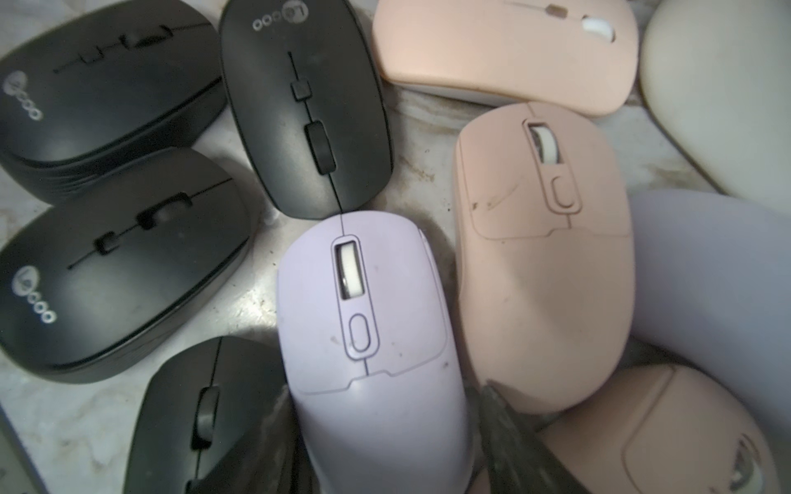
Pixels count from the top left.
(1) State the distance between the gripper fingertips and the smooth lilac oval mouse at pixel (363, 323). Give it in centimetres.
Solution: Around 3.1 cm.
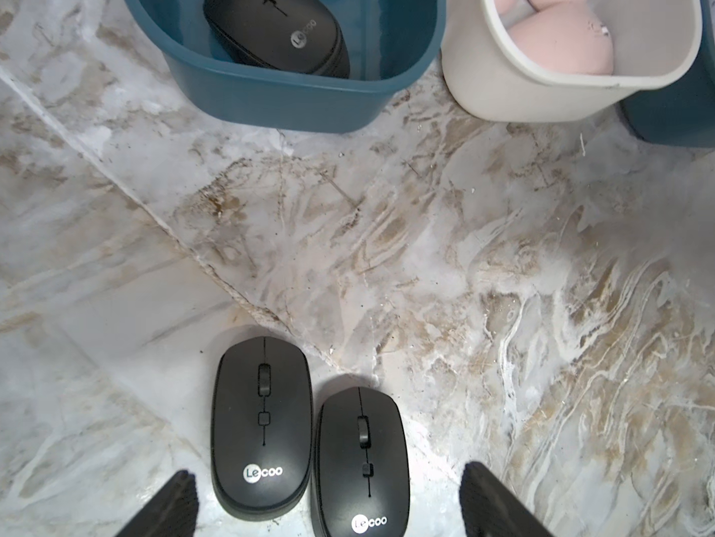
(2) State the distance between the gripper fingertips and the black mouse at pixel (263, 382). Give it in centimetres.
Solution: Around 9.8 cm.
